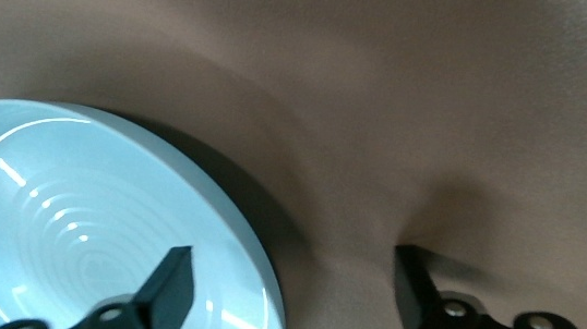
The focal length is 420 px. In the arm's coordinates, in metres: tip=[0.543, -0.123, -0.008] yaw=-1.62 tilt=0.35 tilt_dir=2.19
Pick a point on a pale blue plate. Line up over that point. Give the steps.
Pale blue plate: at (81, 197)
Going straight down, the gripper lands at: (292, 259)
Offset right in the picture ≈ -0.093 m
Offset up in the picture ≈ 0.016 m
Picture right, in the arm's axes = (cos(yaw), sin(yaw)) = (cos(-1.62), sin(-1.62)) = (-0.049, -0.999)
Picture up, in the arm's axes = (-sin(yaw), cos(yaw)) = (0.999, -0.049)
Move = offset right × picture right + offset up × picture up = -0.093 × (-0.049, -0.999) + 0.016 × (0.999, -0.049) = (0.021, 0.092) m
New position = tip + move = (0.543, -0.123) + (0.021, 0.092) = (0.564, -0.031) m
Distance to move = √(0.021² + 0.092²) = 0.094 m
Lined up before moving (within 0.02 m)? 0.094 ≥ 0.02, so no
